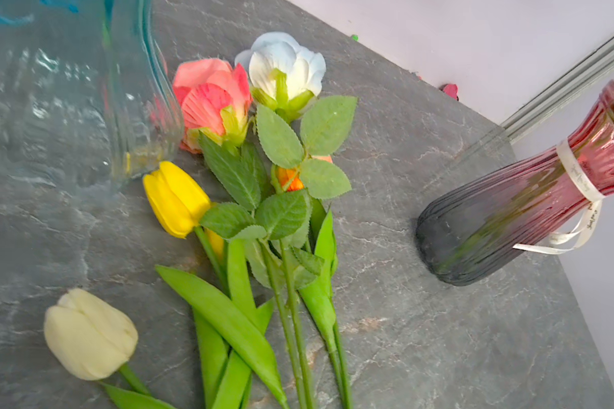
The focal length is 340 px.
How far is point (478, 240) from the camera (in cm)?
36.3
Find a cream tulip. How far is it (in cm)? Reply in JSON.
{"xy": [91, 335], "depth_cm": 16.9}
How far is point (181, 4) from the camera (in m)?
0.340
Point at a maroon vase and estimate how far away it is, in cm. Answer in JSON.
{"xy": [506, 210], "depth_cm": 34.4}
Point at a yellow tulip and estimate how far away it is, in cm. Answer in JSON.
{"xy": [177, 197], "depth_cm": 21.5}
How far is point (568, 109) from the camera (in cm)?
70.7
